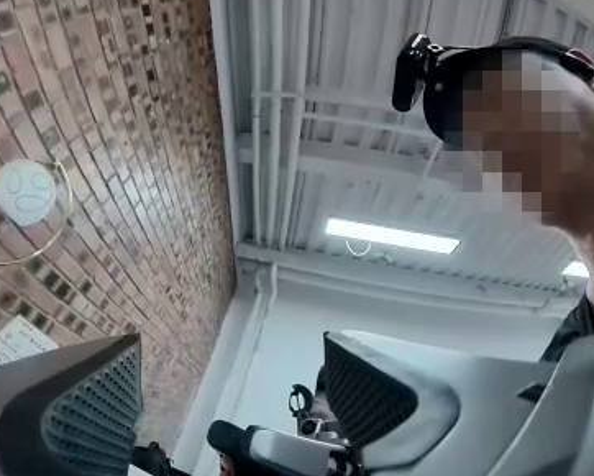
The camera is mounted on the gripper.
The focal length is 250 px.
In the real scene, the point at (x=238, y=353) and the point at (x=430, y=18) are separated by 344.7 centimetres, point to point.
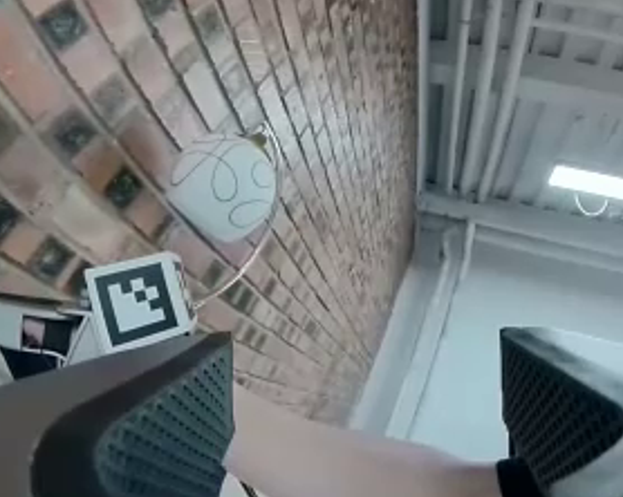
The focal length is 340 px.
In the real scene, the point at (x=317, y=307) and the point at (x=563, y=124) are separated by 224.6 centimetres, point to point.
